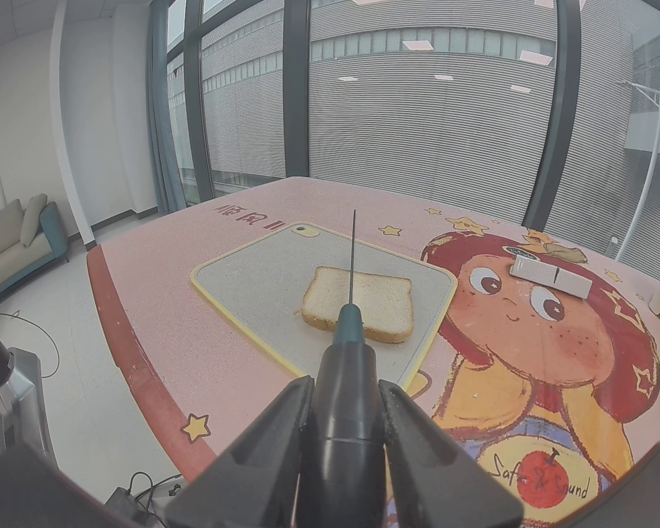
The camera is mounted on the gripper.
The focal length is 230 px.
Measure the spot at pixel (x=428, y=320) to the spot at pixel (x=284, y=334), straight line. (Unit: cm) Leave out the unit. 12.6
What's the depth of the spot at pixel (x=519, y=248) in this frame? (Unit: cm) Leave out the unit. 32.3
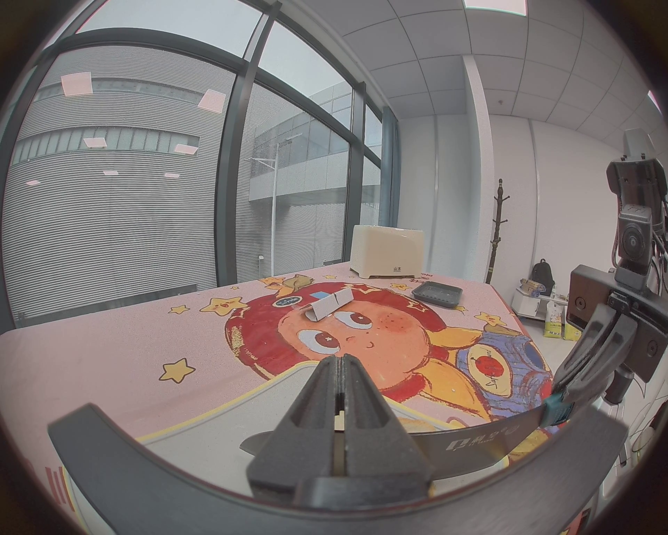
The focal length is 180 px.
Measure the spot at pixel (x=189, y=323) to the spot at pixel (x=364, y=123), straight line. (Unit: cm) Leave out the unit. 250.2
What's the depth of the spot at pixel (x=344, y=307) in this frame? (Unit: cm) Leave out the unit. 32.6
